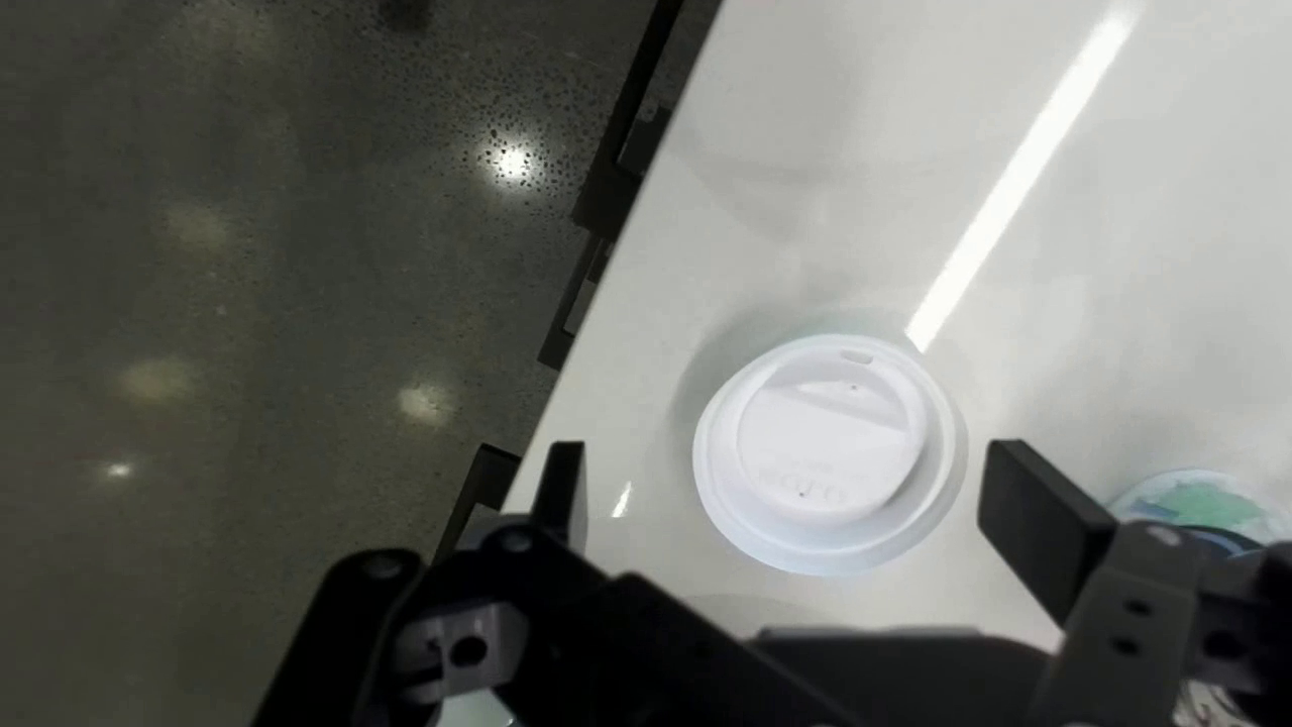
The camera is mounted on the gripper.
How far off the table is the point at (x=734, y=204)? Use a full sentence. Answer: Measured up from the table, the point at (x=734, y=204) is at 0 millimeters.
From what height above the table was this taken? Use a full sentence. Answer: The camera is 244 millimeters above the table.
